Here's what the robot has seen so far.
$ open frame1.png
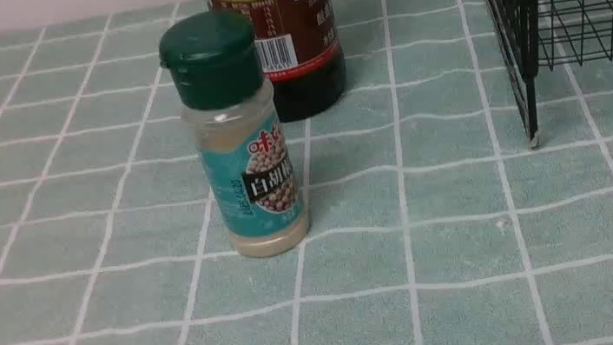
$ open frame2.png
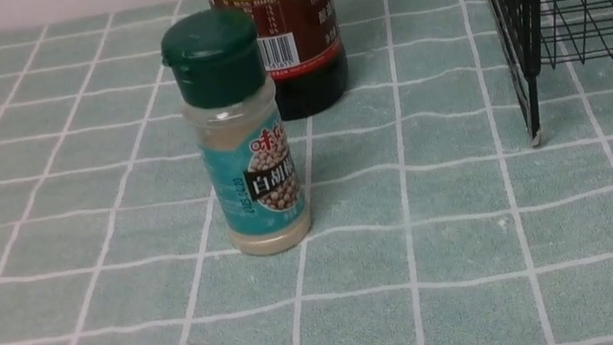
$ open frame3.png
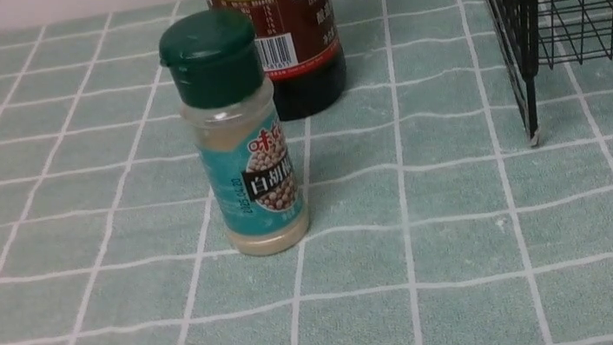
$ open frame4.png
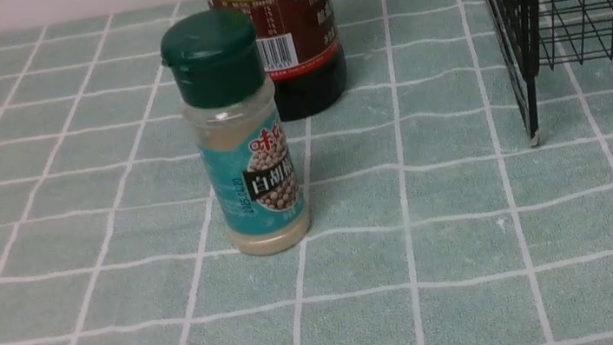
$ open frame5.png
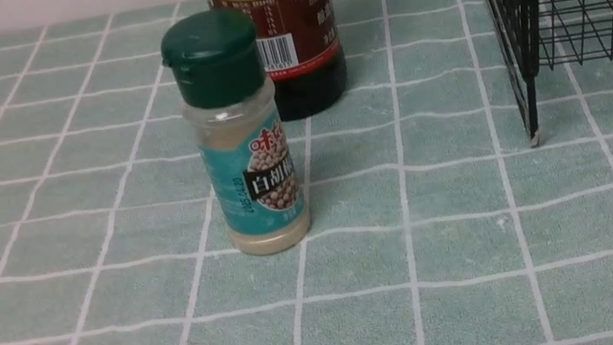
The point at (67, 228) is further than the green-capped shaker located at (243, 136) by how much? I'd say 8.4 centimeters.
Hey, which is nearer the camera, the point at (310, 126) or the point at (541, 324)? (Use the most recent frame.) Should be the point at (541, 324).
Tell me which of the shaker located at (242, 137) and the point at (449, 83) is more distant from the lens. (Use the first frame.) The point at (449, 83), by depth.
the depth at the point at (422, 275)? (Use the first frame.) 32.1 centimeters from the camera.
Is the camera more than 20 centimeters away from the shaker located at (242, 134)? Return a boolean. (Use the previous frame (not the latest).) True
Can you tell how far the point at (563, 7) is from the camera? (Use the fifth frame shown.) About 46.9 centimeters.
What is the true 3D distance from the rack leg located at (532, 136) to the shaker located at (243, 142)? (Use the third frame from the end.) Straight line: 14.4 centimeters.
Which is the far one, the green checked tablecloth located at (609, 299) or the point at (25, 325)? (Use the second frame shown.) Probably the point at (25, 325).
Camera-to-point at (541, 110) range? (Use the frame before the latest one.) 39.4 centimeters from the camera.
